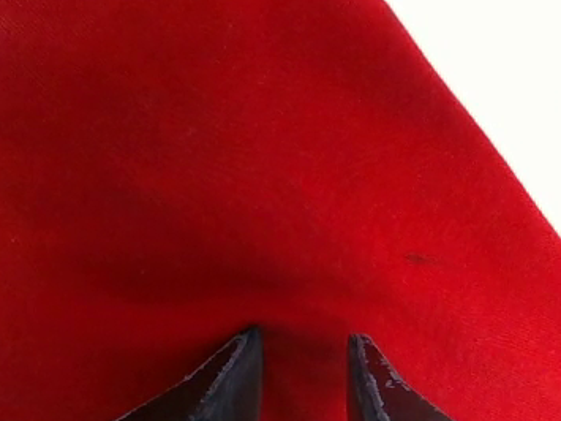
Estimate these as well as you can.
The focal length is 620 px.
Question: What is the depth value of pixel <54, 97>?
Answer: ~13.7 centimeters

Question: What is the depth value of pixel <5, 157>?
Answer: ~13.8 centimeters

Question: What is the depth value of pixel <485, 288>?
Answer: ~17.2 centimeters

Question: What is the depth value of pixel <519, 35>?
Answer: ~16.5 centimeters

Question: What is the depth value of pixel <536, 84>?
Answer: ~17.1 centimeters

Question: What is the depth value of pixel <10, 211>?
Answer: ~14.1 centimeters

